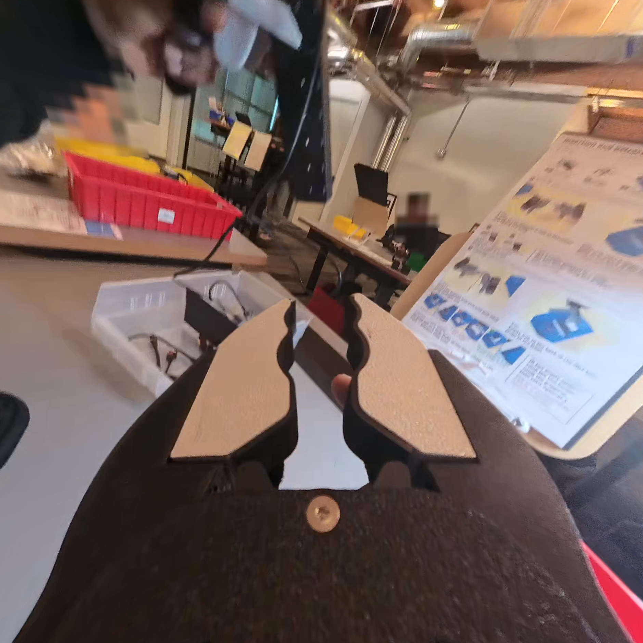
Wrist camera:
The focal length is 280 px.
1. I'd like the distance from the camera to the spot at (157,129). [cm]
Roughly 497.5 cm
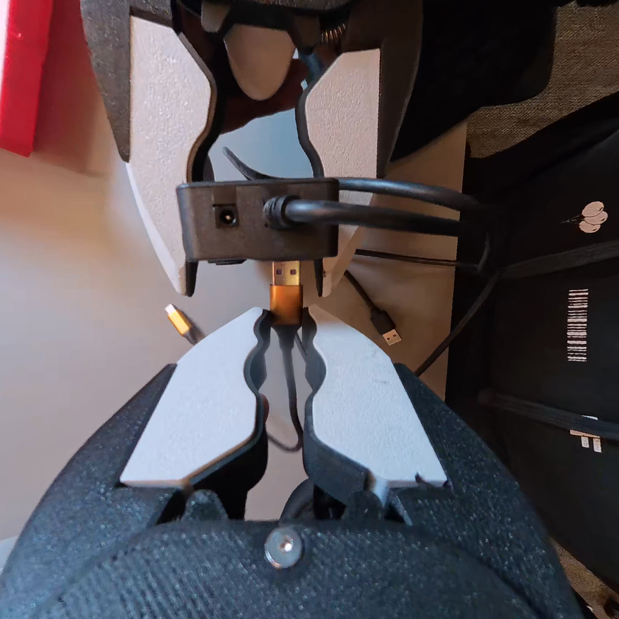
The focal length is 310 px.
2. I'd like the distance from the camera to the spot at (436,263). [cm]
Roughly 27.6 cm
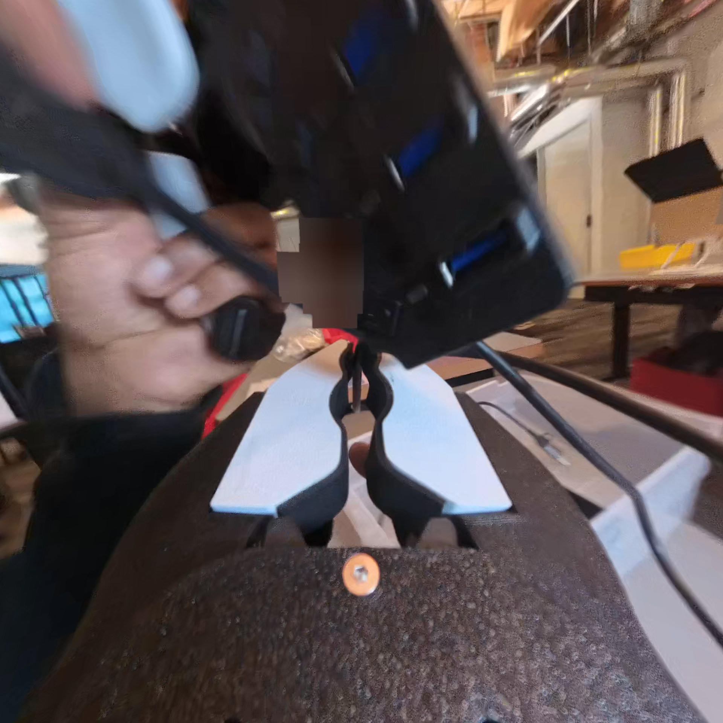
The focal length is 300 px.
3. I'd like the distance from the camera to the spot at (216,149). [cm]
Roughly 11.9 cm
